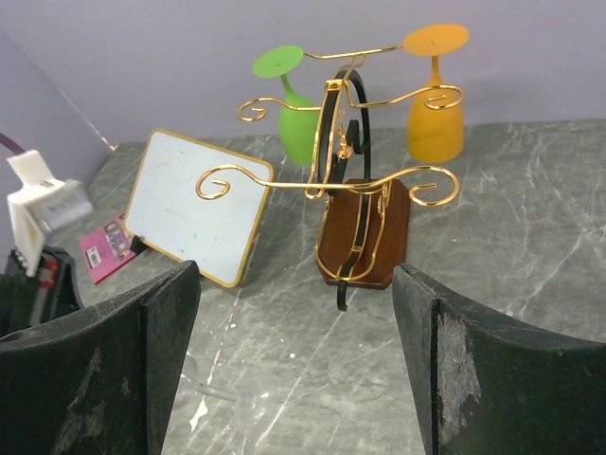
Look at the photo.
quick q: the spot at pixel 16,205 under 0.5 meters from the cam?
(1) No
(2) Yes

(2) Yes

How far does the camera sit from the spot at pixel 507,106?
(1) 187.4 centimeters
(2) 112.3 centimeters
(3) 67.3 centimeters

(3) 67.3 centimeters

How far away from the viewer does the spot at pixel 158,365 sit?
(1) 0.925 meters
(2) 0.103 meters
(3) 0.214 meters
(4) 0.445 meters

(2) 0.103 meters

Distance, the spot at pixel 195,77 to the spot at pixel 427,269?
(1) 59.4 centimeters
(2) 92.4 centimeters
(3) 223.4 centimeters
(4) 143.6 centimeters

(1) 59.4 centimeters

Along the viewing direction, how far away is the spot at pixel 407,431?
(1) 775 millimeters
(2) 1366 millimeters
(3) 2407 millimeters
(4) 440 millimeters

(4) 440 millimeters

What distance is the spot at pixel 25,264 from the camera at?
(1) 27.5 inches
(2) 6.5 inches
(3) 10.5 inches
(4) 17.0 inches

(3) 10.5 inches

